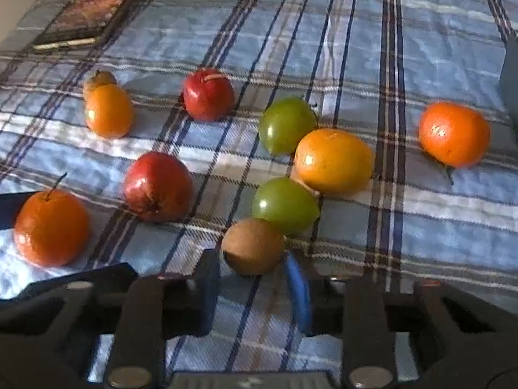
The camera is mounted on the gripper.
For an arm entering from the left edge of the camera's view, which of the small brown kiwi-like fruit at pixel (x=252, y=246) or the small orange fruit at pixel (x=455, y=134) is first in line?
the small brown kiwi-like fruit
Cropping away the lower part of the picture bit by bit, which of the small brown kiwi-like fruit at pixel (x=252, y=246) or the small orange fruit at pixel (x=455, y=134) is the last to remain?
the small orange fruit
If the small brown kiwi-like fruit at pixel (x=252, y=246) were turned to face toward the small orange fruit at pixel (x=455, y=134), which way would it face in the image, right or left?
right
